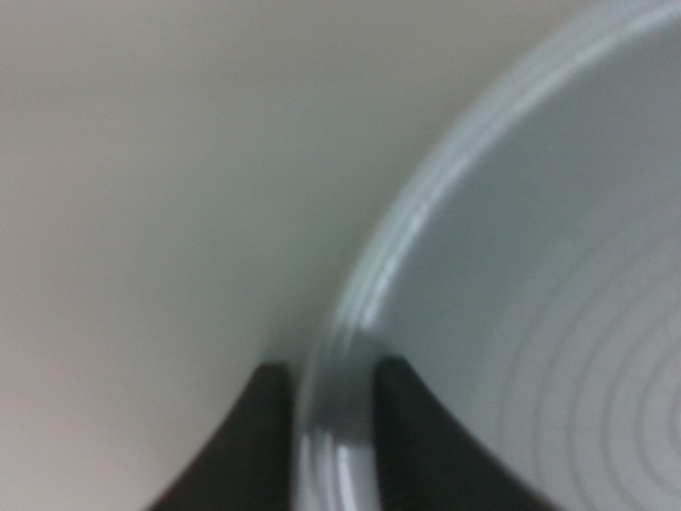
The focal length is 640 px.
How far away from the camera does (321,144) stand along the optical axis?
0.376 ft

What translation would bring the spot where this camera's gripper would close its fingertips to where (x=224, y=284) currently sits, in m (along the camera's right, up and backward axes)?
(-0.021, 0.026, -0.001)

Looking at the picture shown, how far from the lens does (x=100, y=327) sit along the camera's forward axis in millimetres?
120

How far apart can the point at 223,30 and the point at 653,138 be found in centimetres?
7.6

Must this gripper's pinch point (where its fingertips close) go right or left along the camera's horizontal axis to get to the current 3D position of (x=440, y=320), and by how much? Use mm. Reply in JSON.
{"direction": "right", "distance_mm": 19}

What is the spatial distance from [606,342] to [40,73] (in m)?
0.11

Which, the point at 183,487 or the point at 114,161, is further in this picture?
the point at 114,161

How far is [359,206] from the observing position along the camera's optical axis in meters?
0.12

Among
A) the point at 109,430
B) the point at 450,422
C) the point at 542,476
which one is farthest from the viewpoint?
the point at 109,430

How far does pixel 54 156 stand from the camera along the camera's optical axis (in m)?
0.11

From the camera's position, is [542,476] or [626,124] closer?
[542,476]

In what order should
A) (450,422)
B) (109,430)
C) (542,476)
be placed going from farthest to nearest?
(109,430) → (450,422) → (542,476)

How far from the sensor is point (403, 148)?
0.371 feet

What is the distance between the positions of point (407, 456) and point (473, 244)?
3.7 cm

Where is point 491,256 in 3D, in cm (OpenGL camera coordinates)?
(2.6, 0.0, -11.4)

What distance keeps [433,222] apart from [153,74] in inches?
2.16

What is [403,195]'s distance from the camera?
0.11m

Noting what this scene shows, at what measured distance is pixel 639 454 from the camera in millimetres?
131

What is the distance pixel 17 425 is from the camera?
0.12 meters

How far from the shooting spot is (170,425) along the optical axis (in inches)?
4.94

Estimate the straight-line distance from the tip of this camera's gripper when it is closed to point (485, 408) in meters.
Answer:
0.03

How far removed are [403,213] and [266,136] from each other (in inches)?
1.10

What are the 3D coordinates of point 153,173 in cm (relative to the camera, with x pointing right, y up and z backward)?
(-3.4, 1.5, -11.5)

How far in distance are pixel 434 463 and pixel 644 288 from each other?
5.4 centimetres

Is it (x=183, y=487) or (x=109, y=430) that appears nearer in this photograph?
(x=183, y=487)

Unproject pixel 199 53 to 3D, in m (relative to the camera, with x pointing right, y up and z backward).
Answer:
(-0.024, 0.035, -0.110)
